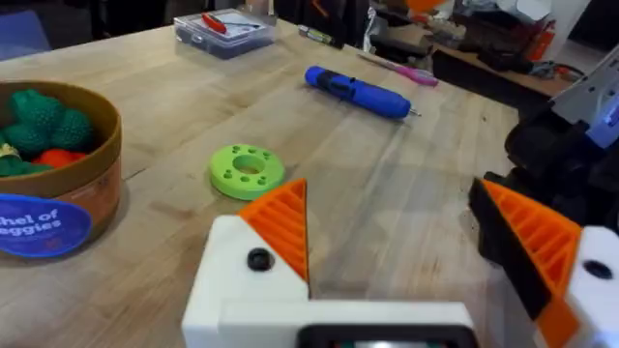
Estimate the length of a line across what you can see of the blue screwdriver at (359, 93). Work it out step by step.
Actual span ≈ 24.0 cm
Edges: (306, 74), (419, 115)
Span in pixels = sqrt((419 - 306)^2 + (115 - 74)^2) = 120 px
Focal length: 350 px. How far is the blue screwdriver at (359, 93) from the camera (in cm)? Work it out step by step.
Depth = focal length * actual span / span in pixels = 350 * 24.0 / 120 = 70.0 cm
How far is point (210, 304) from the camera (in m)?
0.130
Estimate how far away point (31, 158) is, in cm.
29.6
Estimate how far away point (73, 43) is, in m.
2.384
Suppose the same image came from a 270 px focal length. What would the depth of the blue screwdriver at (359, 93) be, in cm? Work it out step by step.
Depth = focal length * actual span / span in pixels = 270 * 24.0 / 120 = 54.0 cm
